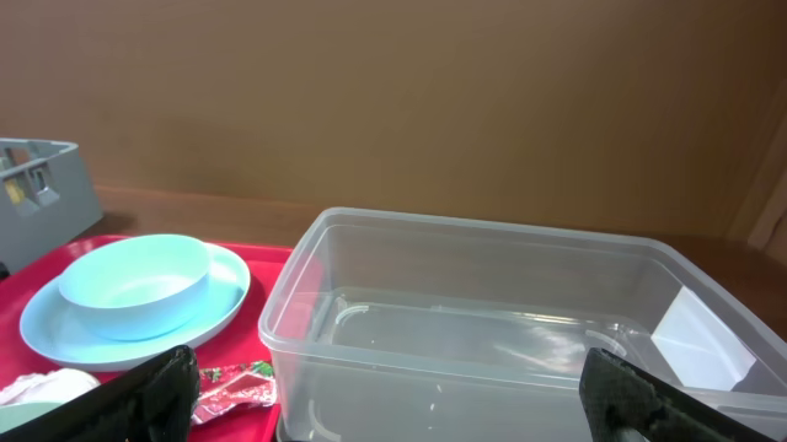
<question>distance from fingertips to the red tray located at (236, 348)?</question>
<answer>About 28 cm.</answer>
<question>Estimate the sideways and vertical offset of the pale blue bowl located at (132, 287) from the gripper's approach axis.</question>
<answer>Left by 26 cm and down by 16 cm.</answer>
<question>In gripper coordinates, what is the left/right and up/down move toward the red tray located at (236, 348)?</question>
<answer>Left by 13 cm and down by 17 cm.</answer>
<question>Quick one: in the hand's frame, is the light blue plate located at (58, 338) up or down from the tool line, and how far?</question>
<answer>Down by 15 cm.</answer>
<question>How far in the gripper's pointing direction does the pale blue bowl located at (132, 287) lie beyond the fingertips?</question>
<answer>About 26 cm.</answer>
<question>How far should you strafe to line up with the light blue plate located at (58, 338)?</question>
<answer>Left by 27 cm.</answer>
